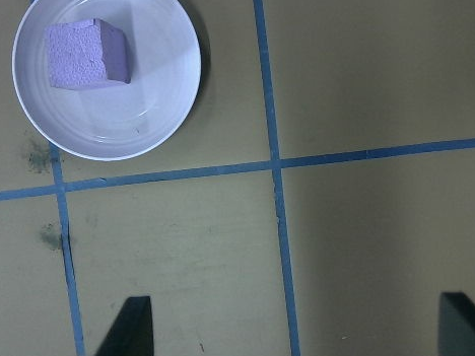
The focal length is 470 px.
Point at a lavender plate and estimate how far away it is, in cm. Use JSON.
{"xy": [166, 84], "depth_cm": 50.3}
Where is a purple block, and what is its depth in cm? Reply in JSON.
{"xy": [85, 55], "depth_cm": 44.5}
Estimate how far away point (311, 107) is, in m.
0.503
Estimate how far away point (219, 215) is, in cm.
51.3
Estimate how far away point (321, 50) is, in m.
0.499
